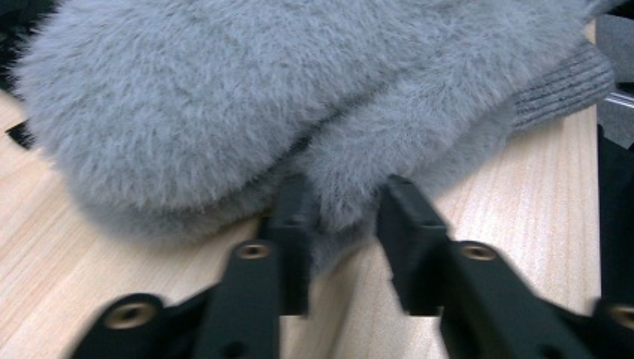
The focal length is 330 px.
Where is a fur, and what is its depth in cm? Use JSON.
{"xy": [262, 96], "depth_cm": 10.4}
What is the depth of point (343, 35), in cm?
11.1
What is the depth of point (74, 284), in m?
0.120
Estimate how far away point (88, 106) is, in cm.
8.7
